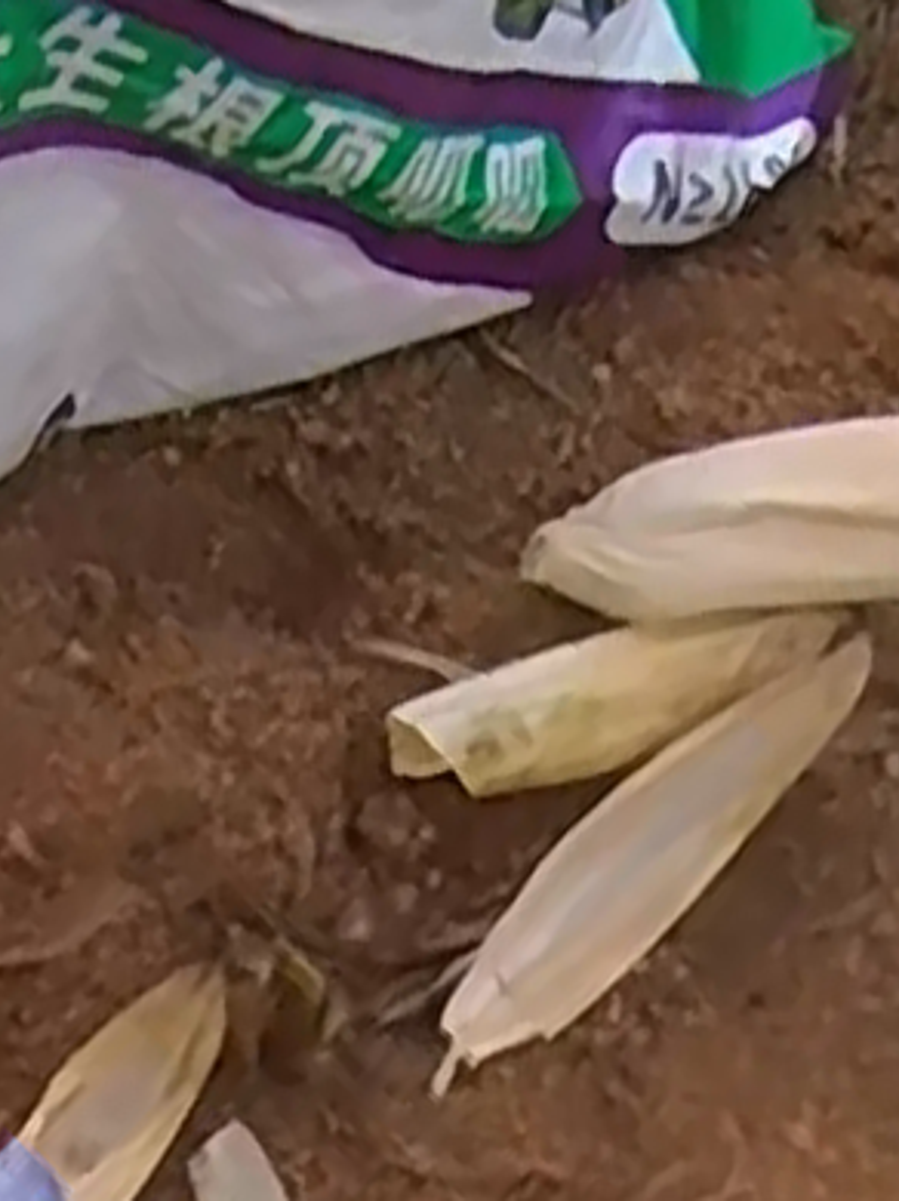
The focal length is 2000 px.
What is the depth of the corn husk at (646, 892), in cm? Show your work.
Opposite edges: (870, 643), (429, 1087)
Actual span ≈ 24.8 cm
Span in pixels = sqrt((870 - 429)^2 + (1087 - 643)^2) = 626 px
Distance from the camera = focal length * actual span / span in pixels = 2000 * 24.8 / 626 = 79.2 cm
